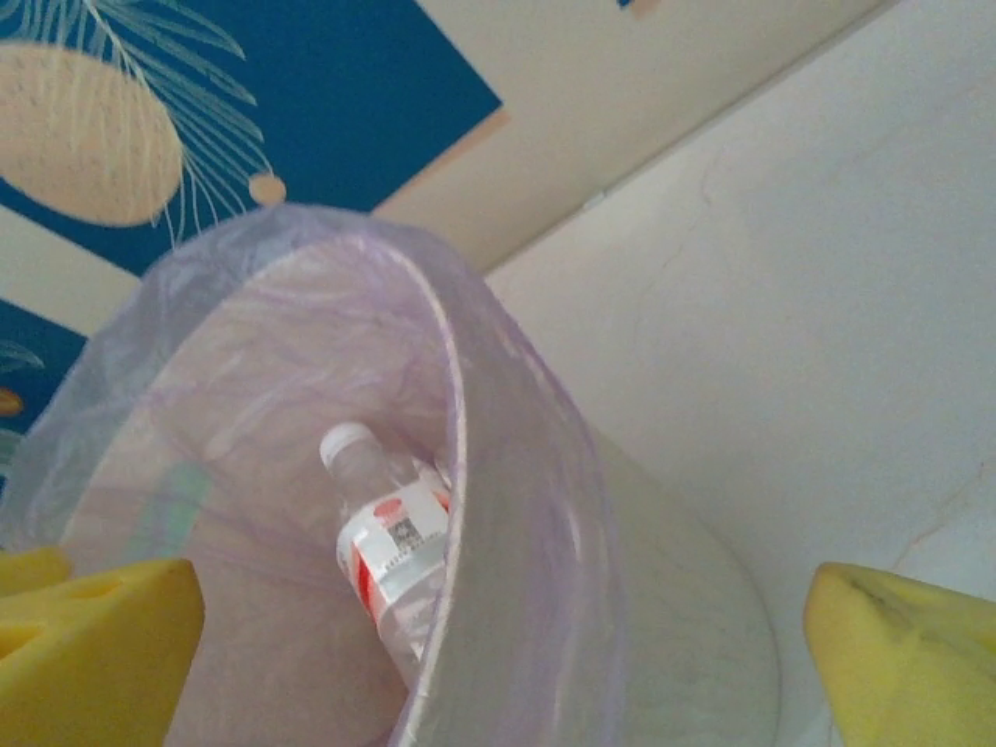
What's the depth to the bag at (296, 319), in centimeters? Return JSON.
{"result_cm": 29.3}
How far past the fingertips, in the pointing direction, is the bottle at (392, 517), in centimeters? Return JSON.
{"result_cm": 15.1}
Which way to the bottle at (392, 517) from the tool tip, left or right? Return JSON.
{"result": "left"}
Looking at the gripper, is the bag at (296, 319) off to its left or its right? Return JSON.
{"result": "left"}
